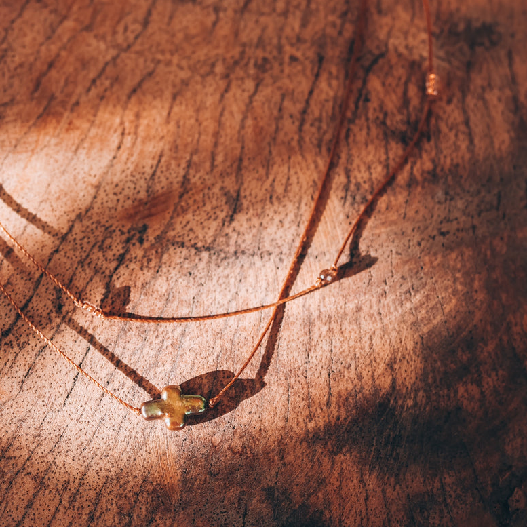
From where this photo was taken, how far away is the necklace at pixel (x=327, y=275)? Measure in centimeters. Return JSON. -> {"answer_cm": 17.9}
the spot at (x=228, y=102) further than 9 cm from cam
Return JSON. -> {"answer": true}
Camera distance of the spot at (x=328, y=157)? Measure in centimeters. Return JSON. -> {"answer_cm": 19.3}
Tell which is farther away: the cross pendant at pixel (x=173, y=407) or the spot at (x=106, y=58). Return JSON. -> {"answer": "spot at (x=106, y=58)"}
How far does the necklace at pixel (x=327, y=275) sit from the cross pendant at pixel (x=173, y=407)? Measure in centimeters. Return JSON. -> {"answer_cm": 4.8}
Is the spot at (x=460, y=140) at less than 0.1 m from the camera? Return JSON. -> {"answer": false}
